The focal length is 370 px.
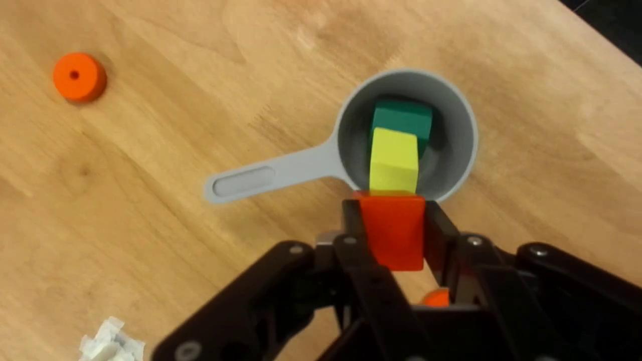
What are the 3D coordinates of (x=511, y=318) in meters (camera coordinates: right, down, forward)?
(0.043, 0.031, 0.083)

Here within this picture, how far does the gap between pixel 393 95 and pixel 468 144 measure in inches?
2.43

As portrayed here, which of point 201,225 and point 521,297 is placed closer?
point 521,297

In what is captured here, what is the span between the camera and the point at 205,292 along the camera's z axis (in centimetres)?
28.3

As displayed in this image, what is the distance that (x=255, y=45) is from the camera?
0.933ft

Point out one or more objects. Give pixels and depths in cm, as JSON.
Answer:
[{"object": "green block", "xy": [403, 119], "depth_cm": 23.8}, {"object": "red block", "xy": [393, 233], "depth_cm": 16.0}]

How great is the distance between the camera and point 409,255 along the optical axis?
161 mm

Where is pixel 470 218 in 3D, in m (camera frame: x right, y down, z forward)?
(0.111, 0.027, 0.276)

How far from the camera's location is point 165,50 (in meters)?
0.287

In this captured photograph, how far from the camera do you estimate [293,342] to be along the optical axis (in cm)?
28.0

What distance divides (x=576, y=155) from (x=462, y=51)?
0.377ft

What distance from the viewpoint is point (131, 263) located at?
11.25 inches

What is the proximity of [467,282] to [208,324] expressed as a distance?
74 mm

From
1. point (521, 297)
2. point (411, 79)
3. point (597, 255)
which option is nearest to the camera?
point (521, 297)

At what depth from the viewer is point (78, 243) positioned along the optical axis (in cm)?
28.8

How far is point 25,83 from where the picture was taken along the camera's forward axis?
291 millimetres

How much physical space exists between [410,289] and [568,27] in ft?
0.751

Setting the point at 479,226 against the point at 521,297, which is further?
the point at 479,226
